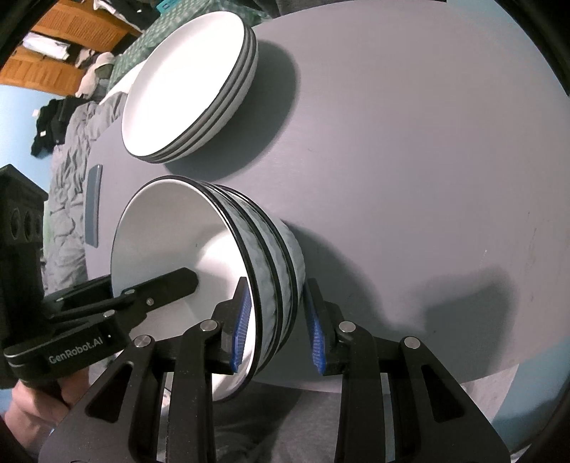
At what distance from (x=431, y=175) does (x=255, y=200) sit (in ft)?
0.450

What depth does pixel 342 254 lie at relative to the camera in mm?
150

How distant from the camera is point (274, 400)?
0.561ft

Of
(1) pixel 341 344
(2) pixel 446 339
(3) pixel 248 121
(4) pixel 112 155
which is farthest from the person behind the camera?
(4) pixel 112 155

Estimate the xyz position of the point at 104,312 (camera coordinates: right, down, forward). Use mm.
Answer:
(-94, 45, 88)

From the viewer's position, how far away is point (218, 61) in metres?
0.167

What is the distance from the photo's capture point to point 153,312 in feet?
0.404

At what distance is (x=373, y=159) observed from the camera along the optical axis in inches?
5.45

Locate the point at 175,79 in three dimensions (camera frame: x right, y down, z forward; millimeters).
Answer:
(-115, -176, 191)

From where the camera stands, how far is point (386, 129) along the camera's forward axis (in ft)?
0.436

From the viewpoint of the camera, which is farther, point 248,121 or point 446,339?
point 248,121

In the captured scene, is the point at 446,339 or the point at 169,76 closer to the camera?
the point at 446,339

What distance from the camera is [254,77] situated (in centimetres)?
17.4

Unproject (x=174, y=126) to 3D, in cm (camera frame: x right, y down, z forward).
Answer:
(-10.5, -10.9, 19.4)

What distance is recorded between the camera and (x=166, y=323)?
128 mm

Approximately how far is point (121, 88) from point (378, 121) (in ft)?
3.990

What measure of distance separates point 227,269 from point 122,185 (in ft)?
0.819

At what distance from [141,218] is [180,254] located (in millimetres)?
40

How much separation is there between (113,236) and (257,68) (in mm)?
312

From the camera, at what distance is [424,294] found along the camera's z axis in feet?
0.409

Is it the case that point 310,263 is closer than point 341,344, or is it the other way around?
point 341,344

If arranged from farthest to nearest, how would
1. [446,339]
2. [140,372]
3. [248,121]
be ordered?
1. [248,121]
2. [446,339]
3. [140,372]

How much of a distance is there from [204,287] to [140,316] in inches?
2.04
